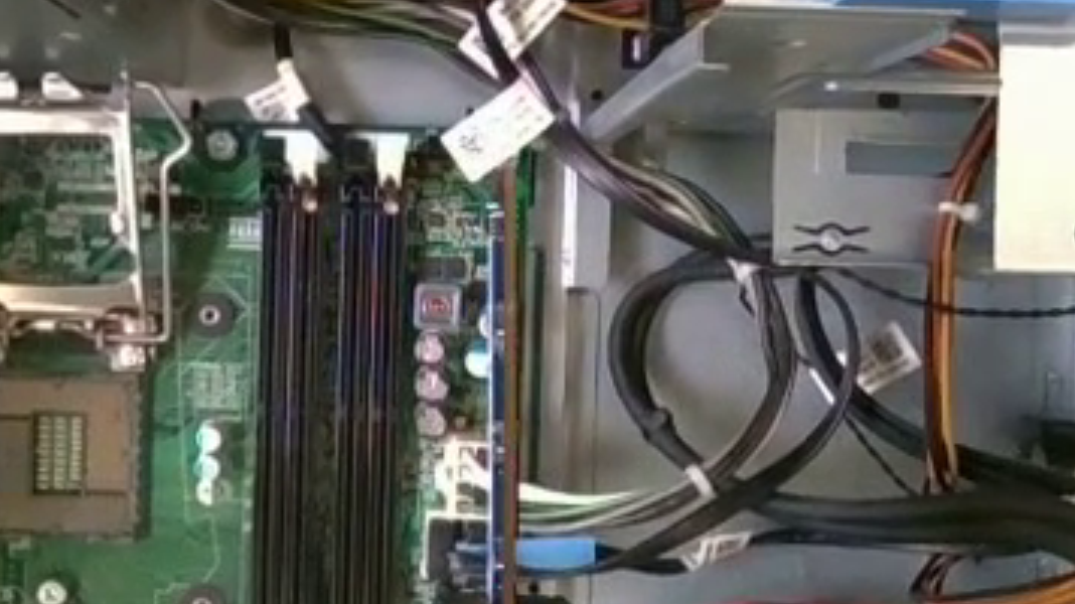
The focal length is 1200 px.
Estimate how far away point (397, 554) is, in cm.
30.2
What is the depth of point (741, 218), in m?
0.318
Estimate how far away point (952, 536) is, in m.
0.252
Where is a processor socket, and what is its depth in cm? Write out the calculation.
Location: (77, 436)
Endpoints: (59, 532), (64, 378)
Apparent size = sqrt((64 - 59)^2 + (532 - 378)^2) = 154 px
Real size: about 4.0 cm
Distance = focal length * real size / apparent size = 1200 * 4.0 / 154 = 31.2 cm
